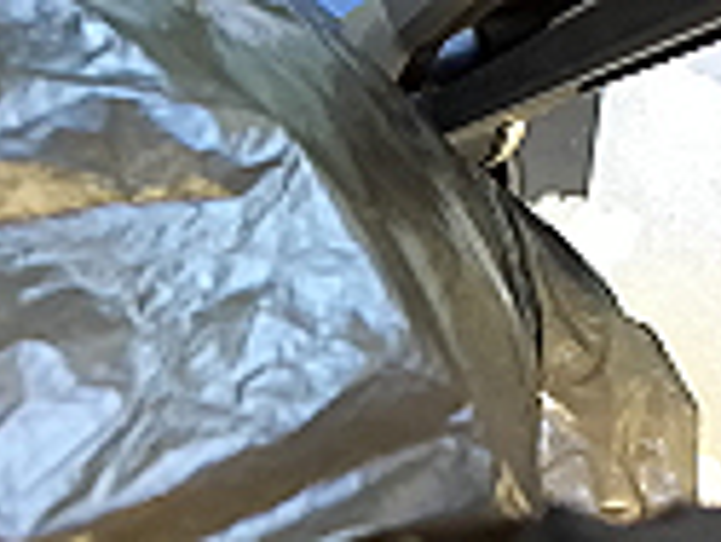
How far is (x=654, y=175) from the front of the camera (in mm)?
1042

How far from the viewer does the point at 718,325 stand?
1.160 m

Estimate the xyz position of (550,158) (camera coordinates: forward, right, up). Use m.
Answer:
(0.559, 0.207, 0.123)

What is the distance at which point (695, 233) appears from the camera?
43.61 inches

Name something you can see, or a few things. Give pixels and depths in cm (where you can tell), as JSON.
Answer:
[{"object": "pale floor", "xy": [718, 158], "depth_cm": 111.8}, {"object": "trash bag", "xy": [222, 320]}]

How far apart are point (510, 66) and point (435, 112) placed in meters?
0.056

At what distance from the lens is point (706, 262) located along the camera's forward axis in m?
1.128

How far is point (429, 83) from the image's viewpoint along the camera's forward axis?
0.264 metres

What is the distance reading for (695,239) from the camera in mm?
1109

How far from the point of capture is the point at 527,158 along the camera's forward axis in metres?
0.546

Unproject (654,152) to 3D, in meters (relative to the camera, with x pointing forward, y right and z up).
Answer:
(1.037, 0.599, 0.242)

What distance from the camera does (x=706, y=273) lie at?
1131 mm
